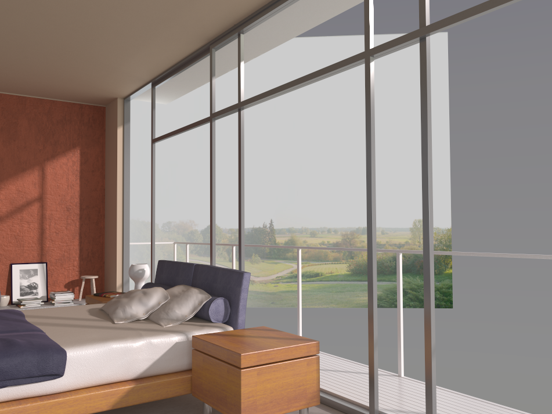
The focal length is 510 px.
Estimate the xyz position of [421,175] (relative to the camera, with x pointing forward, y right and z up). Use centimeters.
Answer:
(2361, 667, 144)

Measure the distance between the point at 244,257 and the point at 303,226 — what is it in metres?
19.3

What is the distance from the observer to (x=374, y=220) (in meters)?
3.32

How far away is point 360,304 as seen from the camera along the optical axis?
2358cm

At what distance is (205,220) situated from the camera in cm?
2440

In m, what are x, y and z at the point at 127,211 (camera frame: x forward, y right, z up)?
(7.36, -2.12, -0.07)

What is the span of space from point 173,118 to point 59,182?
17.8 meters

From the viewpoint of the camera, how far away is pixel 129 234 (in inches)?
290

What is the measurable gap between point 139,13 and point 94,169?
3.71 metres

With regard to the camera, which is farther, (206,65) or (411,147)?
(411,147)

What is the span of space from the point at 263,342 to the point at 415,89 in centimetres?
2258

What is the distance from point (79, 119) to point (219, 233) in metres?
16.9

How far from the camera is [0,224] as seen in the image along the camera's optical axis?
6.99 m

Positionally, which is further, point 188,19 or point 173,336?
point 188,19

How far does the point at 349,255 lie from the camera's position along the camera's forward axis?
77.9 ft

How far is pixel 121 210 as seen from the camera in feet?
24.1

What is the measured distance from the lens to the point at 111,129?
24.9ft

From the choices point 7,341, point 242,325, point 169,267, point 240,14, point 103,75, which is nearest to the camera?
point 7,341

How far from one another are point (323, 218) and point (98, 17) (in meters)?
19.8

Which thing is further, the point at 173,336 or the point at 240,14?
the point at 240,14

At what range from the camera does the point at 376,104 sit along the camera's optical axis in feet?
78.5

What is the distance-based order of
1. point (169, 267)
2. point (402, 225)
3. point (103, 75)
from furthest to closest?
point (402, 225)
point (103, 75)
point (169, 267)

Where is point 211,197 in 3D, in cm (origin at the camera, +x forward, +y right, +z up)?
(515, -64, 10)
